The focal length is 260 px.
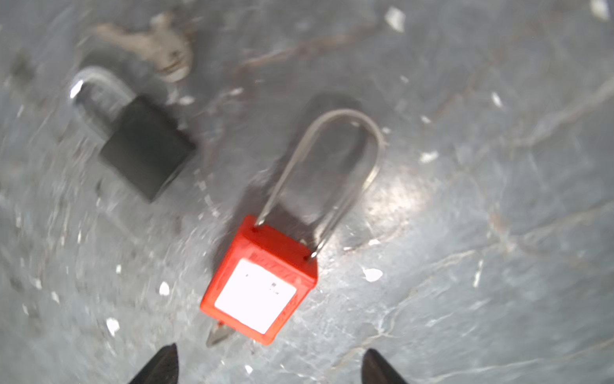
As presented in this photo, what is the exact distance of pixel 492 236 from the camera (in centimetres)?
12.5

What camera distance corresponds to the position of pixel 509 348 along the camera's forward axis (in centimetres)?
14.7

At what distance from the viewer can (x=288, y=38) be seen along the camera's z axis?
0.098m

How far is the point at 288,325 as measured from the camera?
0.473ft

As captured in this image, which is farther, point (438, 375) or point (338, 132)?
point (438, 375)

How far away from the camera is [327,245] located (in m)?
0.127

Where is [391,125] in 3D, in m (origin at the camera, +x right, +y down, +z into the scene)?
(0.031, -0.024, 0.109)

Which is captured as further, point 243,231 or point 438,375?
point 438,375

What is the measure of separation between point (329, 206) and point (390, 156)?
0.102 ft

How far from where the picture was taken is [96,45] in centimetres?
9.7

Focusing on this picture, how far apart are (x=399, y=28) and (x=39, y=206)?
181 millimetres

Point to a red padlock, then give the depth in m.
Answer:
(259,287), 0.111 m

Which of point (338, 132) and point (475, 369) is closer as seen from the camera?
point (338, 132)

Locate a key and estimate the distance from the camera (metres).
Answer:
(216, 336), 0.149 metres

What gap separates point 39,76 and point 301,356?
182 millimetres

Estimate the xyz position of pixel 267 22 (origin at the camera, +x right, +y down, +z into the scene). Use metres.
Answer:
(-0.015, -0.056, 0.096)

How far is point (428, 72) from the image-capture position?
0.338 feet

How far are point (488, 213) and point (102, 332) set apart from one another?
220 millimetres

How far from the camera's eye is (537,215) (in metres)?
0.122
